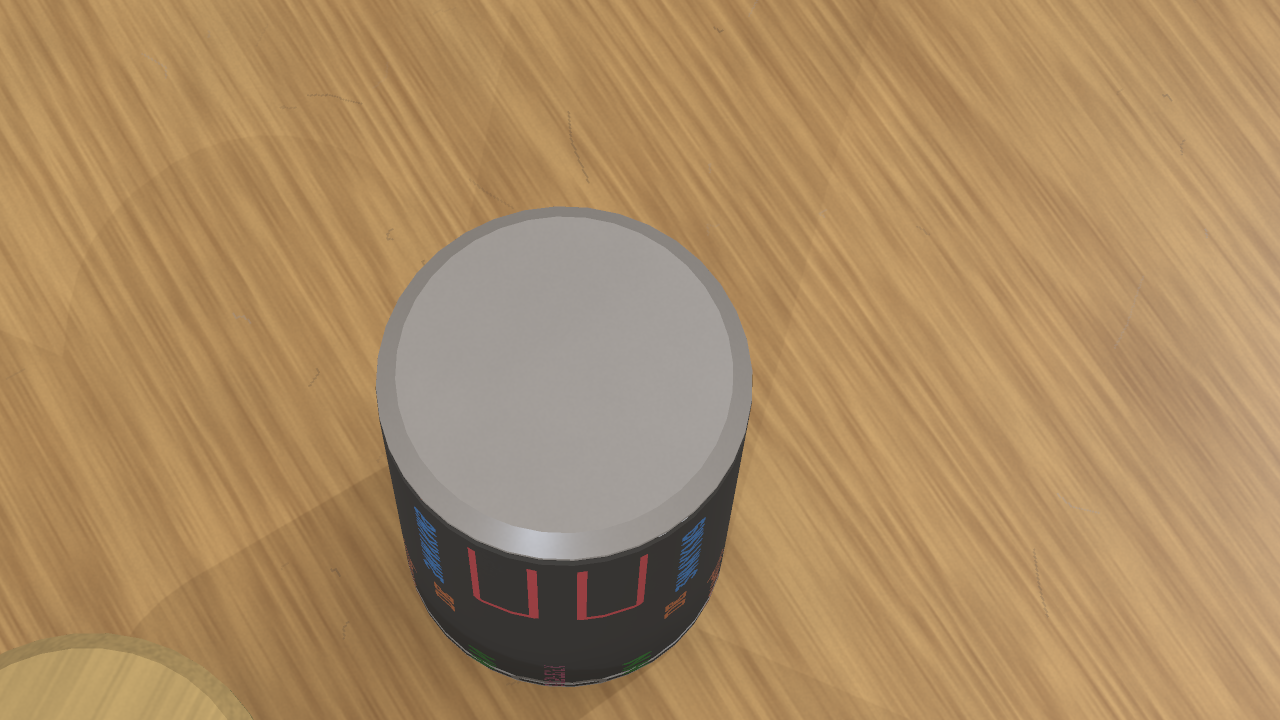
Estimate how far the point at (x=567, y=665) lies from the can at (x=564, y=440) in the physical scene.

roughly 0.089 meters

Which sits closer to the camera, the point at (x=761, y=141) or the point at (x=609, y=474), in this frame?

the point at (x=609, y=474)

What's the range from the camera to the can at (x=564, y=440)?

roughly 0.511 meters

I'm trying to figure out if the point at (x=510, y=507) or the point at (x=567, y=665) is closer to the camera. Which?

the point at (x=510, y=507)

